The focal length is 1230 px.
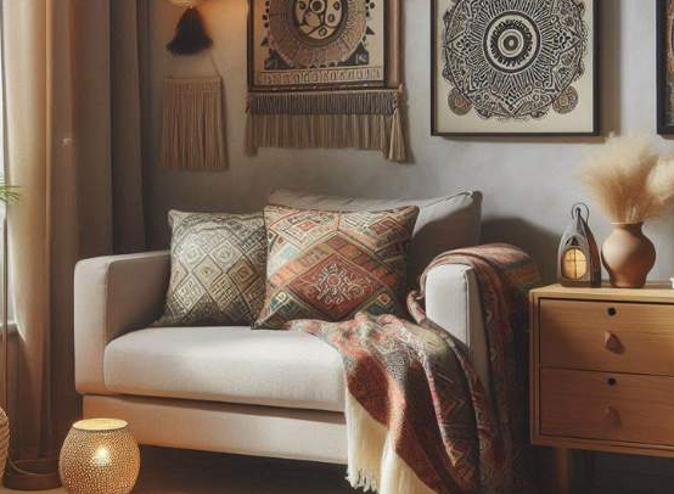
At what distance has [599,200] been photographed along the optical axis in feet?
11.1

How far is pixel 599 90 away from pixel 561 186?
0.99ft

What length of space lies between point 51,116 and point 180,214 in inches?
19.6

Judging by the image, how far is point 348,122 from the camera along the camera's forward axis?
4.02 metres

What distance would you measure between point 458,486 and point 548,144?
117cm

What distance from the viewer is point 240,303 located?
363cm

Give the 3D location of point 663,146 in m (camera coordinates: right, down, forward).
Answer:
(0.94, -0.29, 3.57)

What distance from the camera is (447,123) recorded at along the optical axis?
3869 mm

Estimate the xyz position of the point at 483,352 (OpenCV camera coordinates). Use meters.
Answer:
(0.37, 0.27, 3.15)

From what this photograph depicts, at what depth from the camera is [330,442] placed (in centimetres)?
317

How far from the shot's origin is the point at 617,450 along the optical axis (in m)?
3.19

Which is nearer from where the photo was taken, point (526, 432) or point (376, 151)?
point (526, 432)

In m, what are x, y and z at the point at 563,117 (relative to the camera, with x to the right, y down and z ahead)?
(0.67, -0.38, 3.69)

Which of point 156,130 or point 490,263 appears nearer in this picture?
point 490,263

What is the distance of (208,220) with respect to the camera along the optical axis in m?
3.79

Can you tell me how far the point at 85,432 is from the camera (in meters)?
3.22

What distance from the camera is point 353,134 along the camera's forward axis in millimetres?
4014

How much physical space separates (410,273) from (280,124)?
78 cm

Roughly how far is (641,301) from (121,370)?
4.62 ft

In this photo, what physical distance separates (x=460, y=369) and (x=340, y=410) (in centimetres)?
32

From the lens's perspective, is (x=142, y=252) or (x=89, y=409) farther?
(x=142, y=252)
